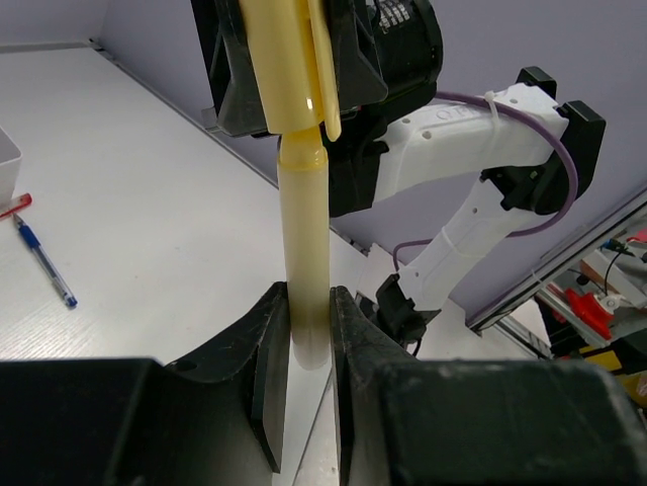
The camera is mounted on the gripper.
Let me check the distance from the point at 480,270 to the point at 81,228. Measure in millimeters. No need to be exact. 743
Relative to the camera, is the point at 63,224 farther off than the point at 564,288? No
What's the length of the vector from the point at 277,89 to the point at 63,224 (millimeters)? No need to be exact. 495
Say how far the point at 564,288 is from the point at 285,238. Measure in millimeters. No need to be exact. 1566
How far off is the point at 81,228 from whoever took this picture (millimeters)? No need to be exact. 491
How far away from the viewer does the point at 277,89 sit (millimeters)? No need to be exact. 95
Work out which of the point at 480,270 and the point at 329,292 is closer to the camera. point at 329,292
